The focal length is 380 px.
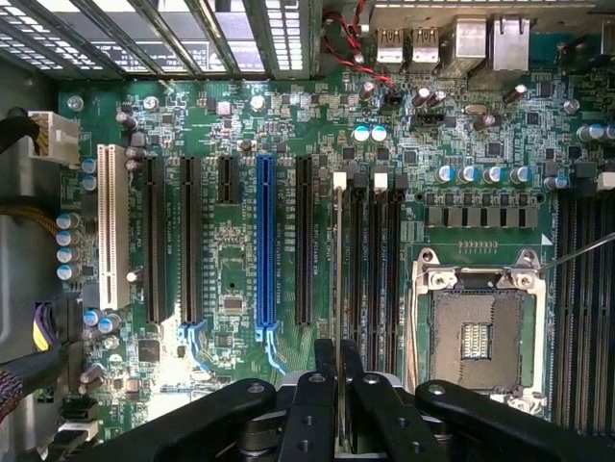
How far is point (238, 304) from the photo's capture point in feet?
0.690

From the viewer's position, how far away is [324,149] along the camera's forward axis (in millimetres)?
206

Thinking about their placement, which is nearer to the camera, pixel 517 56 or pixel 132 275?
pixel 517 56

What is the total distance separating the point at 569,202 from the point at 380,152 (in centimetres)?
10.6

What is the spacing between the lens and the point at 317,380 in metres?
0.108

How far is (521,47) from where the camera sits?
0.571ft

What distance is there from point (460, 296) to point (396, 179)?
0.248 feet

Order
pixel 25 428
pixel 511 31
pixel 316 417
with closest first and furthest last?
pixel 316 417 < pixel 511 31 < pixel 25 428

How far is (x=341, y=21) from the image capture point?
0.173 metres

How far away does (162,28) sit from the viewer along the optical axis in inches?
6.07

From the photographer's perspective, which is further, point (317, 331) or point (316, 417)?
point (317, 331)

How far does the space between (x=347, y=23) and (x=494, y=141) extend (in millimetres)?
100

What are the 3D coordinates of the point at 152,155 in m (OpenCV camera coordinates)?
(-0.085, -0.044, 0.207)

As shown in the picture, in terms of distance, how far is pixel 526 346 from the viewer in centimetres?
20.8

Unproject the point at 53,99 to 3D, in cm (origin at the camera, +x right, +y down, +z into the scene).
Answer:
(-14.0, -7.5, 20.6)

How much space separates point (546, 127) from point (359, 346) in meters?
0.157

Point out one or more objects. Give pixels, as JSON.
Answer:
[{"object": "ram", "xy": [338, 290]}]

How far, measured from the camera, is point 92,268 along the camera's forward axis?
20.9 cm
